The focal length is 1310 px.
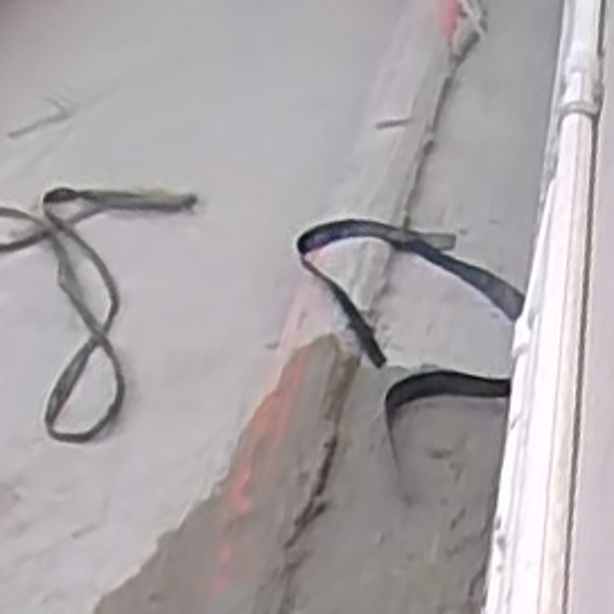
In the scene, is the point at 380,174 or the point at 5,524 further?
the point at 380,174

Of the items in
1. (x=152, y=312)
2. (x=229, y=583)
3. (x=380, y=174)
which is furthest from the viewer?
(x=380, y=174)

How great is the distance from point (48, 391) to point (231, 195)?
1.093ft

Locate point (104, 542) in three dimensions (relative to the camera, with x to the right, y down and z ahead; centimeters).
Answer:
(-14.5, 17.0, 94.6)

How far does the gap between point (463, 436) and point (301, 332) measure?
0.610 ft

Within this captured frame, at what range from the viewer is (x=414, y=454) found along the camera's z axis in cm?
103.2

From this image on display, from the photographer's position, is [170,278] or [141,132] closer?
[170,278]

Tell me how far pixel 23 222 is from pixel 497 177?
482 millimetres

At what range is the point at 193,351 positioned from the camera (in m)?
1.119

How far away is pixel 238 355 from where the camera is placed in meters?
1.126

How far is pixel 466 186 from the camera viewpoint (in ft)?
4.470

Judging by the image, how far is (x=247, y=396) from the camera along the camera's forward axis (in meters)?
1.085

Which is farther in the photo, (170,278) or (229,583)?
(170,278)

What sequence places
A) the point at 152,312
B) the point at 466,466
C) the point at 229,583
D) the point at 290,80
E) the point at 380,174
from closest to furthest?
the point at 229,583, the point at 466,466, the point at 152,312, the point at 380,174, the point at 290,80

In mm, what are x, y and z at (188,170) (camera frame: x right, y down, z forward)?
(-120, -139, 1366)

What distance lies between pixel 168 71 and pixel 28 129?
20.9 centimetres

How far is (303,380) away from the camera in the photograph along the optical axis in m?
1.087

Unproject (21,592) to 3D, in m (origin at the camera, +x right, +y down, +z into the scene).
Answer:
(-0.199, 0.200, 0.920)

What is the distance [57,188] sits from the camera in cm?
129.9

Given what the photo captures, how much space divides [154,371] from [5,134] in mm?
457

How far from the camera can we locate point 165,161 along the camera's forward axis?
4.584 feet

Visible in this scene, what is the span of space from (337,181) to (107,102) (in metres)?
0.336

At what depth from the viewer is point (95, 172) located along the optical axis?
139.9cm
